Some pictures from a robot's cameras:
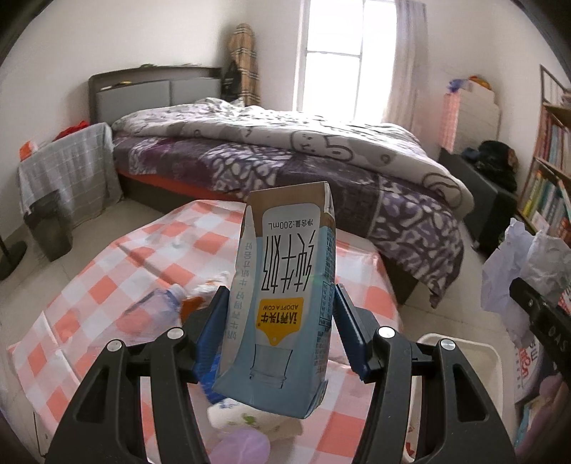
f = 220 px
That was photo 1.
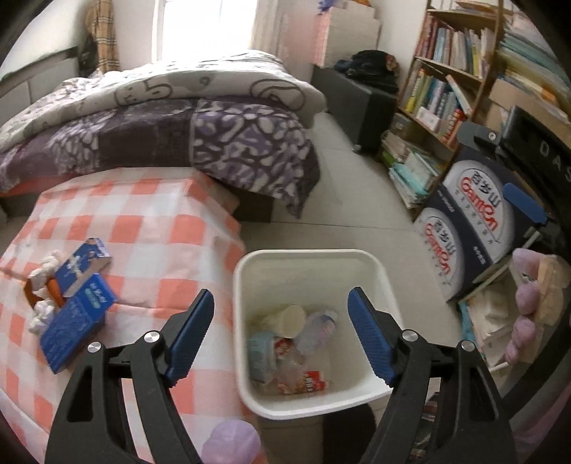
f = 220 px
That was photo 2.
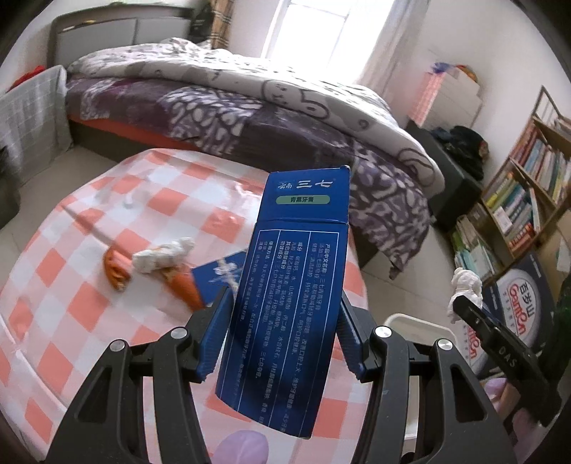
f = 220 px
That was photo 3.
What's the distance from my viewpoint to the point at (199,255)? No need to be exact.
291 mm.

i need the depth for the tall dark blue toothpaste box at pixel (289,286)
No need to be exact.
105 mm.

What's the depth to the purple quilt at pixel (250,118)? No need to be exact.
456 mm.

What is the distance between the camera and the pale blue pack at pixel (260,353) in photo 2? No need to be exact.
361 mm.

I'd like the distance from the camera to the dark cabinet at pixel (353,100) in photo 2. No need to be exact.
1003 mm.

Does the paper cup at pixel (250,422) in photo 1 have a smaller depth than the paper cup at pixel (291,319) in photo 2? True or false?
True.

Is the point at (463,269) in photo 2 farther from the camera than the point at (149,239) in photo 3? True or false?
True.

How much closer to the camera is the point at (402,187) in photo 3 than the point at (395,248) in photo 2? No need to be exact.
250 mm.

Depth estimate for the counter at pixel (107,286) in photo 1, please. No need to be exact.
303 mm.

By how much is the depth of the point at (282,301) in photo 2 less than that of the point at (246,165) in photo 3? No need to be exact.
100 mm.

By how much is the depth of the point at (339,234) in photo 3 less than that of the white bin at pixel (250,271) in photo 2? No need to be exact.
189 mm.

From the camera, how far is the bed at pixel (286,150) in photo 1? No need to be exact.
664 mm.

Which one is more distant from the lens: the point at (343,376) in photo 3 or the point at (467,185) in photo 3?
The point at (467,185) in photo 3.

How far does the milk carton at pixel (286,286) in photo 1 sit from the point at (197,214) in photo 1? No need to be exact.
460 mm.

